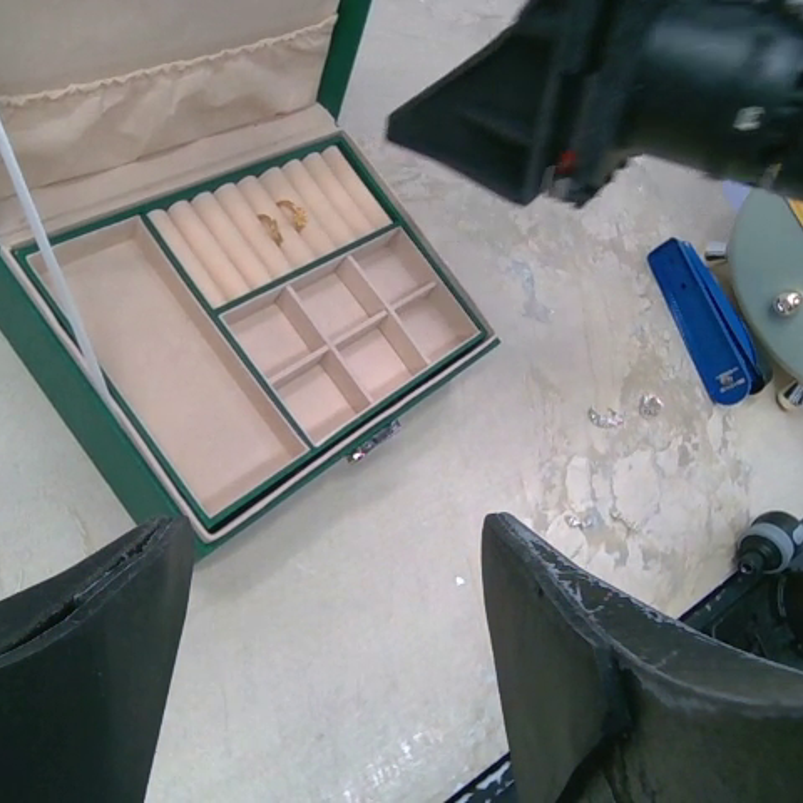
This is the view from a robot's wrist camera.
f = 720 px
How far from the tips of my gripper is the box lid at 122,79 (inches)? -> 10.7
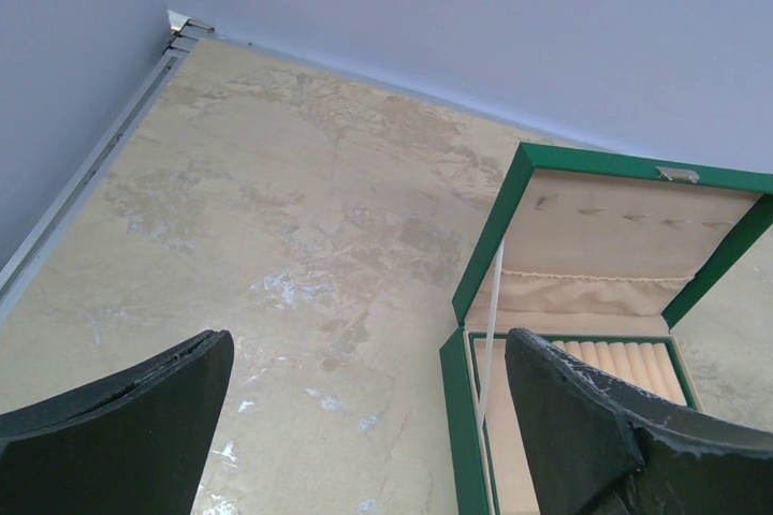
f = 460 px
How far from the tips of my gripper is the box at 620,231 (inches)? -> 12.1
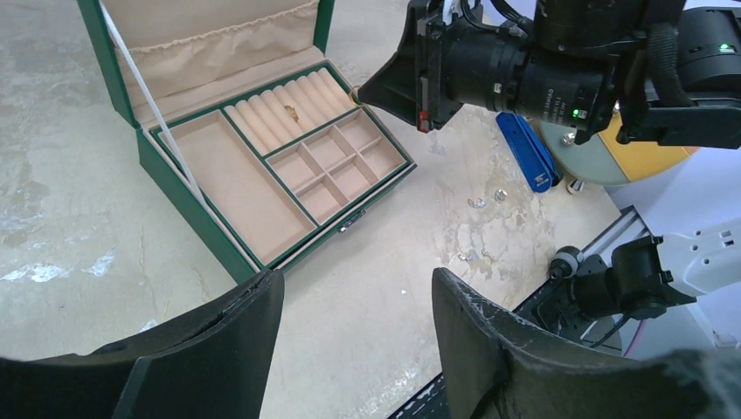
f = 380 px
How far from the tips of my gripper is the box lid at 199,41 (inches)? -> 11.1
